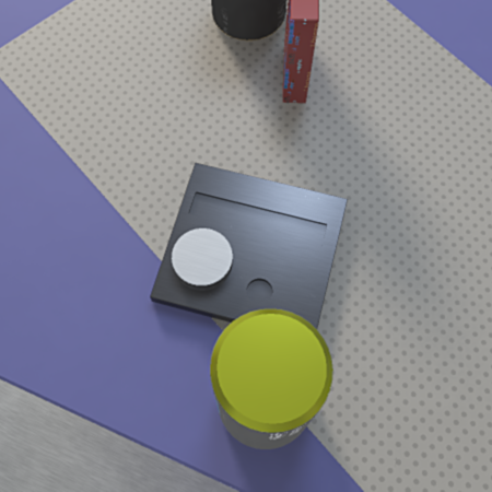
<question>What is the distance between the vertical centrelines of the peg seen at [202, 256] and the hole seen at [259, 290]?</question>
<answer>0.047 m</answer>
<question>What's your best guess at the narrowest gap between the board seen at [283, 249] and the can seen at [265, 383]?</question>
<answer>0.014 m</answer>
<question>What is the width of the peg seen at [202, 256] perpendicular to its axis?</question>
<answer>0.043 m</answer>
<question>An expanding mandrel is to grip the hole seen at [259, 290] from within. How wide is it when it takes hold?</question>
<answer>0.019 m</answer>
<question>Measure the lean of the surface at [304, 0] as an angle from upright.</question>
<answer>90 degrees</answer>
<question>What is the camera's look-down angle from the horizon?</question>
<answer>69 degrees</answer>
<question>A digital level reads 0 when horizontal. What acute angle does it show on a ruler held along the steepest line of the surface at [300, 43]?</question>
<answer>90 degrees</answer>
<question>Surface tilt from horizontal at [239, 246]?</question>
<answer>0 degrees</answer>
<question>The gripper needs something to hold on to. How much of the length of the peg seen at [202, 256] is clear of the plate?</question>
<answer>0.013 m</answer>
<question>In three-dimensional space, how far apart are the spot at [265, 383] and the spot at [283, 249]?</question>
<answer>0.161 m</answer>
